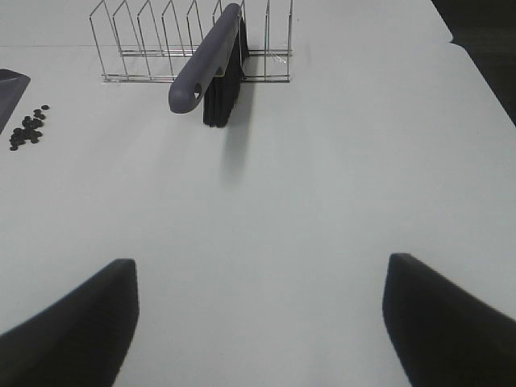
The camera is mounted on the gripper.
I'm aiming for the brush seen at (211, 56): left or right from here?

left

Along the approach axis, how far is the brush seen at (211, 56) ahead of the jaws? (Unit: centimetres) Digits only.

37.9

